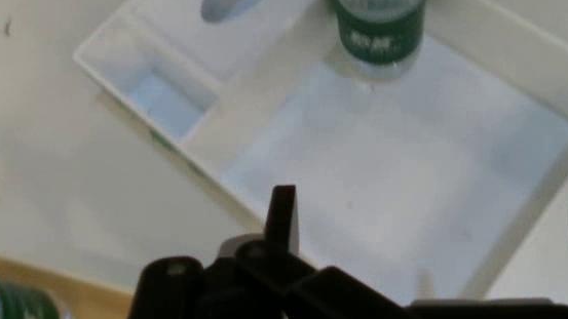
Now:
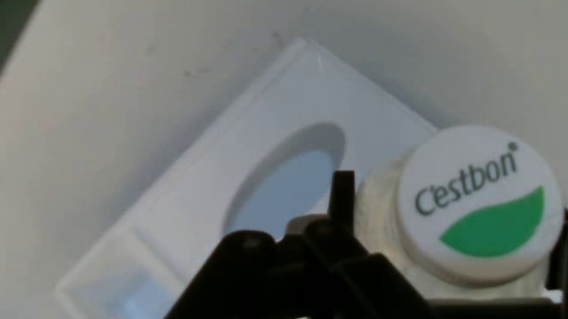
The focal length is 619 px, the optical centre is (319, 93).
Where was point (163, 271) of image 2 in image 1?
[160, 36]
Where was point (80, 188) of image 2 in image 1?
[87, 20]
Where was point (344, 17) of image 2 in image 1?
out of view
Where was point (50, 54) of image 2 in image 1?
out of view
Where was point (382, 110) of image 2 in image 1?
out of view
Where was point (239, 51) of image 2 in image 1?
out of view
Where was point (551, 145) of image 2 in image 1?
out of view
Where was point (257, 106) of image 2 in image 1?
out of view
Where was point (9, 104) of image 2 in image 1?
out of view
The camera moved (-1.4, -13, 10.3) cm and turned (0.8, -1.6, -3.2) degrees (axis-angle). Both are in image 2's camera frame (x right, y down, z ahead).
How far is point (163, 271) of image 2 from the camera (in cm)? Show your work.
Match in image 1: (160, 36)
Lens distortion: small
Corrected for the turn = (160, 36) rotated by (-0.8, 1.6, 3.2) degrees = (182, 37)
Shift in y = 37 - 271 = -234 px
Pixels from centre = 37 - 93 = -56 px
Depth = (focal length * move down - pixels from centre * move ahead) / shift = (619 * (-13) - (-56) * 10.3) / (-234) = (-8047 - (-576.8)) / (-234) = -7470.2 / (-234) = 31.9 cm
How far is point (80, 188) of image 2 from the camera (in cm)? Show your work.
Match in image 1: (87, 20)
Lens distortion: small
Corrected for the turn = (87, 20) rotated by (-0.8, 1.6, 3.2) degrees = (111, 17)
Shift in y = 17 - 188 = -171 px
Pixels from centre = 17 - 93 = -76 px
Depth = (focal length * move down - pixels from centre * move ahead) / shift = (619 * (-13) - (-76) * 10.3) / (-171) = (-8047 - (-782.8)) / (-171) = -7264.2 / (-171) = 42.5 cm
